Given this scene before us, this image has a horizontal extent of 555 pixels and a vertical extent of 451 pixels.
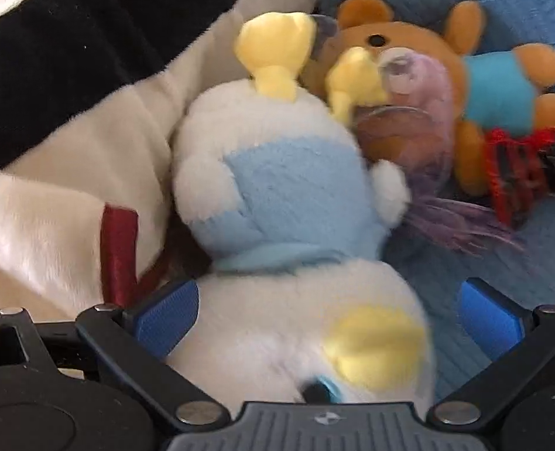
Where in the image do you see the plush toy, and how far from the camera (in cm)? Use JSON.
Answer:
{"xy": [283, 209], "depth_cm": 19.5}

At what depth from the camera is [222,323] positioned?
181 millimetres

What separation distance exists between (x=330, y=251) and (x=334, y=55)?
144 mm

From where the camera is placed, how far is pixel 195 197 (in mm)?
194

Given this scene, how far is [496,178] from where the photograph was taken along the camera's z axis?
28.1 cm

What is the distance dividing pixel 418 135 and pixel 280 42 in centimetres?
10.1

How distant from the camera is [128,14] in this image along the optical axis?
0.625 feet

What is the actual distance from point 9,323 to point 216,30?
0.682 feet

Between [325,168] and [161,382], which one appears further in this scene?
[325,168]

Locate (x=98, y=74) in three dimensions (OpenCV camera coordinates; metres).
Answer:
(-0.082, -0.065, 0.176)

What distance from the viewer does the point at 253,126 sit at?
0.652ft

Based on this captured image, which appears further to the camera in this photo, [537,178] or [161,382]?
[537,178]

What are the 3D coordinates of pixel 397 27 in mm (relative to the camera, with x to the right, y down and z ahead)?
(80, -135, 269)

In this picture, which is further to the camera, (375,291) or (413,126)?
(413,126)

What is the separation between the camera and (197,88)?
0.776ft

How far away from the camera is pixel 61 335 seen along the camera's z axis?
0.304 ft

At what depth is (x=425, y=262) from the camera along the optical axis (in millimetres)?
286

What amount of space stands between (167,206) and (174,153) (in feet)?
0.08

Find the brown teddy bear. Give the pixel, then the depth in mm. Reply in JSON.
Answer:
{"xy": [432, 43], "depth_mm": 267}
